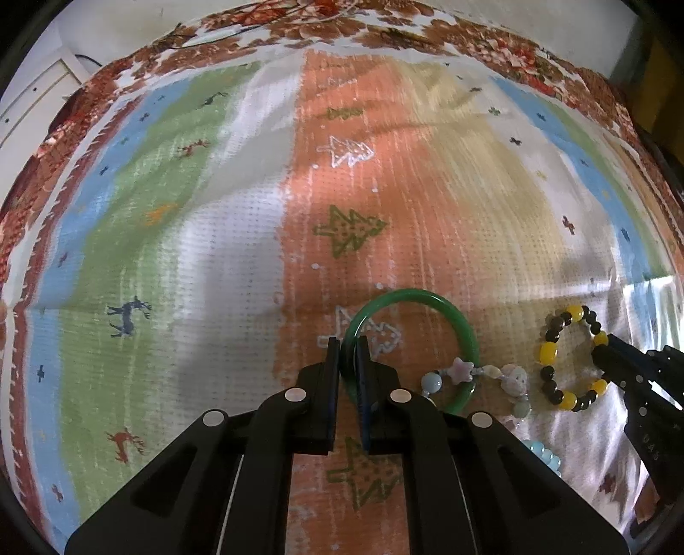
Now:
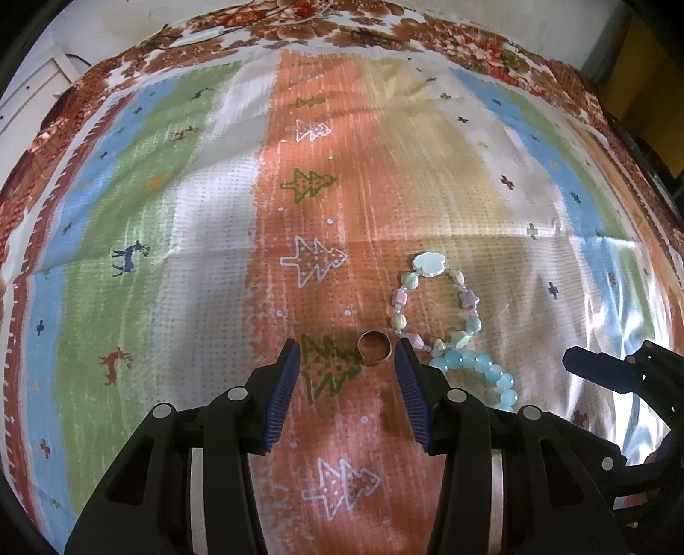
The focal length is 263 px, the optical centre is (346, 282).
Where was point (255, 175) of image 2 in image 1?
[280, 213]
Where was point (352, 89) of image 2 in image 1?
[391, 98]
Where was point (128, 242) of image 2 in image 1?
[125, 297]
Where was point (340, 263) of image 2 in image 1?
[392, 346]
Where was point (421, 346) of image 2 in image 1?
hidden
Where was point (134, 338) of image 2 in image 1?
[142, 422]
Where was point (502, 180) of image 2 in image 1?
[564, 223]
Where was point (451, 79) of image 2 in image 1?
[495, 90]
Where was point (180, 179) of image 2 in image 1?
[183, 216]
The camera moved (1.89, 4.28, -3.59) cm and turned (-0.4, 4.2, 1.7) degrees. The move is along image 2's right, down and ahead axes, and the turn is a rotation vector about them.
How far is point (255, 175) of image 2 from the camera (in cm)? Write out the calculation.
In image 1: (280, 213)
Lens distortion: too large to triangulate
Depth by eye: about 18.8 cm
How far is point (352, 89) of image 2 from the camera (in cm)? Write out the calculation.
In image 1: (391, 98)
Lens distortion: too large to triangulate
Depth by eye: about 26.3 cm
